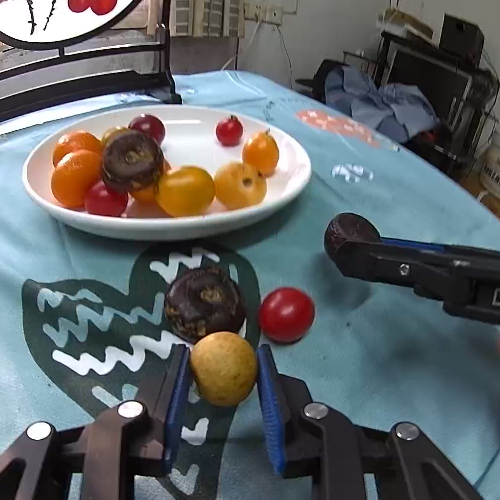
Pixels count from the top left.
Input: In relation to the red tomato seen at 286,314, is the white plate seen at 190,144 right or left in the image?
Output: left
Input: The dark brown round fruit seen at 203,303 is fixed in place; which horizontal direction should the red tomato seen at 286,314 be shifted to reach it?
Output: left
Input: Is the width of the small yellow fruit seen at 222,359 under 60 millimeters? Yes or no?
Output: yes
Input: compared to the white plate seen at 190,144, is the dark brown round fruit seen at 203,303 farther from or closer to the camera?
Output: closer
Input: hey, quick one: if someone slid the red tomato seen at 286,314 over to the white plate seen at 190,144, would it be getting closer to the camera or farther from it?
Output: farther
